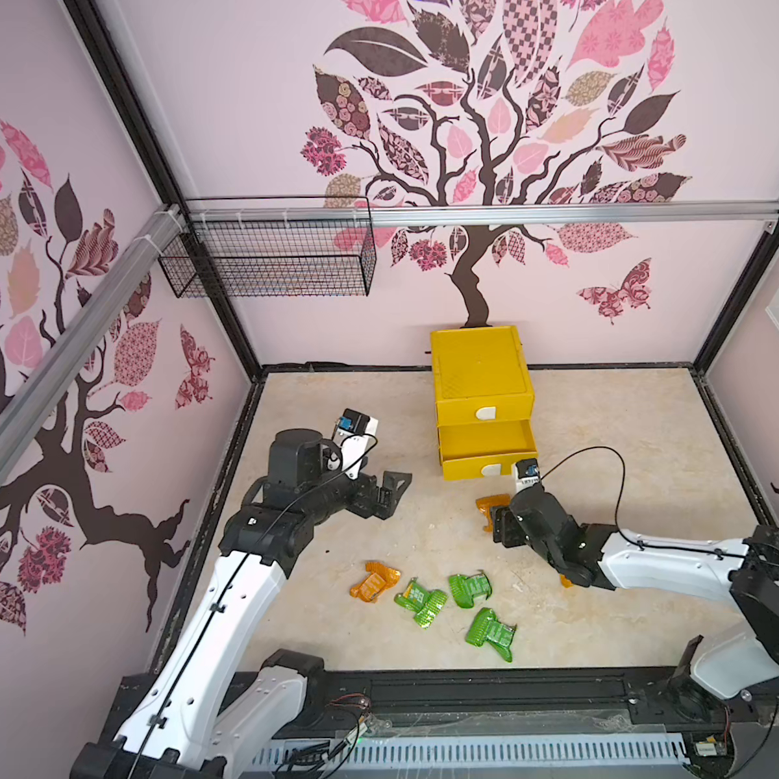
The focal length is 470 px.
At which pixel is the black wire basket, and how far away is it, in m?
(222, 248), 1.070 m
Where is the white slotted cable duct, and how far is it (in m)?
(347, 751), 0.709 m
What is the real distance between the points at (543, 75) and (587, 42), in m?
0.078
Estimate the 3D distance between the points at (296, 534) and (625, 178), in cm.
87.1
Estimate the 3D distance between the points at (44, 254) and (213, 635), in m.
0.574
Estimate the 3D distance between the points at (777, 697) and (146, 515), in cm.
112.0
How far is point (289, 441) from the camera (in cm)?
56.8
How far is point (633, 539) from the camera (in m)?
0.602
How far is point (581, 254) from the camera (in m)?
1.044
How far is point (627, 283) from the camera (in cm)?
110.7
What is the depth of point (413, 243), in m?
1.028
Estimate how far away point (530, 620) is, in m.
0.840
